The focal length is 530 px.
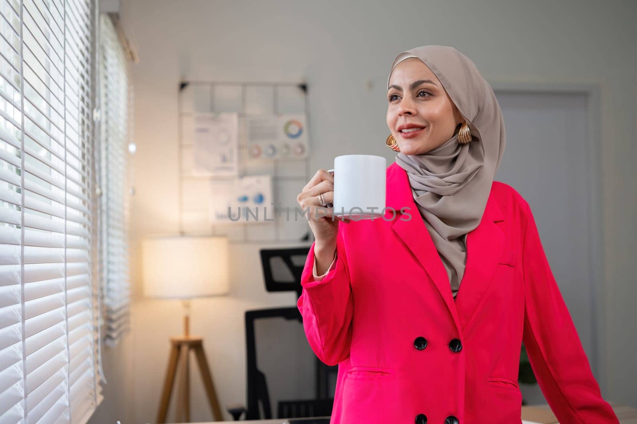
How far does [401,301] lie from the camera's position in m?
0.96

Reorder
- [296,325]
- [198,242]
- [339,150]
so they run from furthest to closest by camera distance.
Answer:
[339,150], [198,242], [296,325]

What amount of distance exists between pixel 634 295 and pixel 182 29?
308cm

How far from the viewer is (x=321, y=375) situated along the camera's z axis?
2082 mm

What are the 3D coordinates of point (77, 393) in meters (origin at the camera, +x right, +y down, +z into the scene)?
(-0.64, 0.48, 1.40)

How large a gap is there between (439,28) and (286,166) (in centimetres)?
124

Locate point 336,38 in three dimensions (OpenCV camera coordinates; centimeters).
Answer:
(10, -100, 308)

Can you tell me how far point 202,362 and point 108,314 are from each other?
2.50ft

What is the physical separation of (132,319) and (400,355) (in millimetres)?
2143

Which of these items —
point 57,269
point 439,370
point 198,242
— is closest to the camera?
point 439,370

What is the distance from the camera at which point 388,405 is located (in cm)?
93

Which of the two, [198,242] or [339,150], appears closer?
[198,242]

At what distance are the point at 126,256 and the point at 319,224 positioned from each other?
5.98ft

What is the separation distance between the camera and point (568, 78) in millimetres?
3264

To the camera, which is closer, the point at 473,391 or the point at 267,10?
the point at 473,391

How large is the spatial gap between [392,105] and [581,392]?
0.66m

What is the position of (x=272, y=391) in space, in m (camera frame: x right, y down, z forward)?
(-0.17, 0.69, 2.04)

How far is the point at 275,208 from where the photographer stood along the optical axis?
2994mm

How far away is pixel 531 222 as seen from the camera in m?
1.10

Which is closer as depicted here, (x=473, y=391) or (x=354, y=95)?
(x=473, y=391)

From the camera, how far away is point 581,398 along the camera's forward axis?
102 centimetres

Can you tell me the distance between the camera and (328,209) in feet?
2.76

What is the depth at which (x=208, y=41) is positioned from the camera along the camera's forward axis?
9.75 ft
